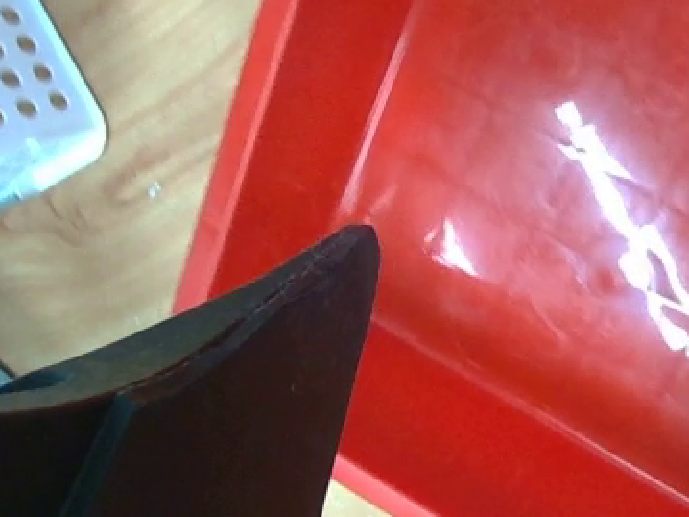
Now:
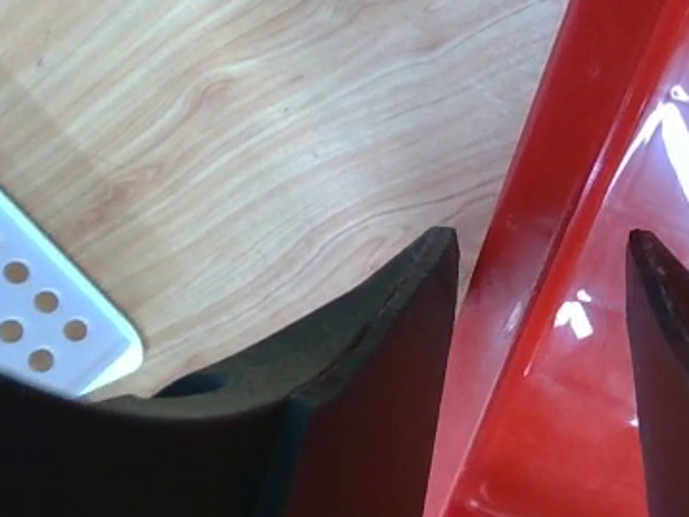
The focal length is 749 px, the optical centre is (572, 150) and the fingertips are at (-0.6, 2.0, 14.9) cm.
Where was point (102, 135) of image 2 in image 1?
out of view
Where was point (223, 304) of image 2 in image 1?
[177, 92]
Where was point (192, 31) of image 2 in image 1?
out of view
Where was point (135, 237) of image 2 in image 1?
[121, 30]
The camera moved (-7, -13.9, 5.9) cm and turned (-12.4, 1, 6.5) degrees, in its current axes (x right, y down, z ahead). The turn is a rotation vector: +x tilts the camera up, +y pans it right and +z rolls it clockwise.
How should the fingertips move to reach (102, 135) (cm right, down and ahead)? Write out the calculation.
In image 1: out of view, so can't triangulate
Depth ≈ 25.2 cm
Right of the camera ≈ -16.0 cm
Down from the camera ≈ -0.5 cm
From the fingertips = (right, down, depth) - fingertips = (-16.0, -0.5, 25.2) - (-0.6, 2.0, 14.9) = (-15.4, -2.5, 10.3) cm
Between the fingers? no
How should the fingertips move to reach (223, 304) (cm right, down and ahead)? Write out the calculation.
In image 1: (177, 92)
Lens distortion: small
With the camera's turn undone = (177, 92) rotated by (12.4, -1, -6.5) degrees = (132, -29)
Shift in y = -29 - 304 = -333 px
Pixels from centre = -29 - 150 = -179 px
Depth = (focal length * move down - pixels from centre * move ahead) / shift = (749 * (-13.9) - (-179) * 5.9) / (-333) = (-10411.1 - (-1056.1)) / (-333) = -9355 / (-333) = 28.1 cm
Right of the camera ≈ -13.2 cm
Down from the camera ≈ 5.8 cm
From the fingertips = (right, down, depth) - fingertips = (-13.2, 5.8, 28.1) - (-0.6, 2.0, 14.9) = (-12.6, 3.8, 13.2) cm
Between the fingers? no
